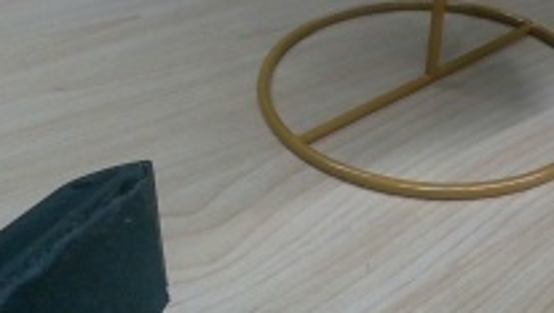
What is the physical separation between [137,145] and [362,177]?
9.4 cm

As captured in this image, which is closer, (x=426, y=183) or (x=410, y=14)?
(x=426, y=183)

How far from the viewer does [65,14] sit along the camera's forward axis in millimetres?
350

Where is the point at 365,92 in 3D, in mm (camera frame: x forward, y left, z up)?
(265, -41, 29)

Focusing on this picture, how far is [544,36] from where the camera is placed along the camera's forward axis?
11.28 inches

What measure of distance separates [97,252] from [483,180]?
166 millimetres

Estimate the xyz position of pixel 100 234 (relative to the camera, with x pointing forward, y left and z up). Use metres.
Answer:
(0.080, 0.022, -0.010)

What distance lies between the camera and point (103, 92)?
284 mm

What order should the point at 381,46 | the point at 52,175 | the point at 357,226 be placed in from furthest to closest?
1. the point at 381,46
2. the point at 52,175
3. the point at 357,226

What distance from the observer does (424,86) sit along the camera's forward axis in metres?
0.264

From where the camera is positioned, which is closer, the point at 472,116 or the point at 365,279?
the point at 365,279

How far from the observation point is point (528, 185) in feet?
0.675

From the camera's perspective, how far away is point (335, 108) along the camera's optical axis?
0.841ft

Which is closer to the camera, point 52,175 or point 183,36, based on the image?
point 52,175

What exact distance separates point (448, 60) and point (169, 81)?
134 millimetres

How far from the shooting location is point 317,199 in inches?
8.44

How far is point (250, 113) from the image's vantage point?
0.855 feet

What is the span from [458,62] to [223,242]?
14.7 cm

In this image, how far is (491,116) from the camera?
24.3 cm

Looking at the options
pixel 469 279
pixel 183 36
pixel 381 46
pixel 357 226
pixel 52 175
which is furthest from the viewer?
pixel 183 36

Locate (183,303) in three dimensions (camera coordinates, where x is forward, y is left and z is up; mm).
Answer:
(185, 28, -45)

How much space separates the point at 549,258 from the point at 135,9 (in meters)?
0.265

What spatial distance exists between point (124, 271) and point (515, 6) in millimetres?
304
